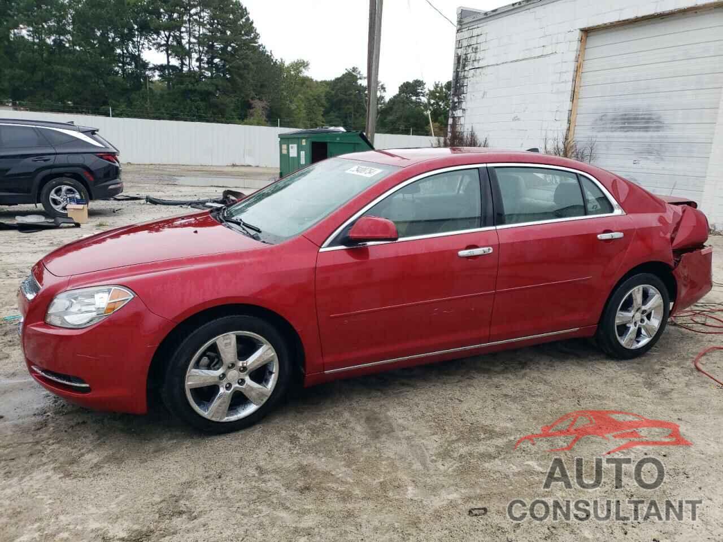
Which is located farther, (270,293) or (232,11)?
(232,11)

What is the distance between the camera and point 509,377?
13.6 feet

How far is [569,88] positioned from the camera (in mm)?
12680

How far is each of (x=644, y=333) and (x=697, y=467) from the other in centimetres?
164

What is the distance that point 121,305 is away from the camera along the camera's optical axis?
2.88 m

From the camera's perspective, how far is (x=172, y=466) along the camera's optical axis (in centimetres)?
292

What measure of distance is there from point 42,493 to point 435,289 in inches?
91.9

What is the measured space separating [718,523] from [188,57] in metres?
54.6

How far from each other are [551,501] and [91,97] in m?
52.1

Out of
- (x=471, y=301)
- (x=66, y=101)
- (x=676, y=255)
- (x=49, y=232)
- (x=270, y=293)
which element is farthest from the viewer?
(x=66, y=101)

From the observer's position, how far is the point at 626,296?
430 centimetres

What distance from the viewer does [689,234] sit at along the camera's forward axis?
454cm

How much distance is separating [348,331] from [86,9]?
179 feet

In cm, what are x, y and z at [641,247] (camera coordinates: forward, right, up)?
(425, 207, 17)

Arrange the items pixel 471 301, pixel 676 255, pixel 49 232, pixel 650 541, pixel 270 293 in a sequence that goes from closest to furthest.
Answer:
1. pixel 650 541
2. pixel 270 293
3. pixel 471 301
4. pixel 676 255
5. pixel 49 232

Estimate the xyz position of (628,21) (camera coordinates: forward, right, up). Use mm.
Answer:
(11219, 5232, 4889)

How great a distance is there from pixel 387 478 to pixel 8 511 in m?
1.73

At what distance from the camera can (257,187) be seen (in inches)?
756

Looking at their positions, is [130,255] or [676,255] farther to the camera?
[676,255]

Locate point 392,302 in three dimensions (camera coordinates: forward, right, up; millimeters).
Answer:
(3457, 189, -189)

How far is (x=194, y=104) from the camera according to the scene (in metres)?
48.7

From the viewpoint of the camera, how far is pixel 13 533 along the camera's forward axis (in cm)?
240

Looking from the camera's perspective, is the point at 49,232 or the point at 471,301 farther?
the point at 49,232
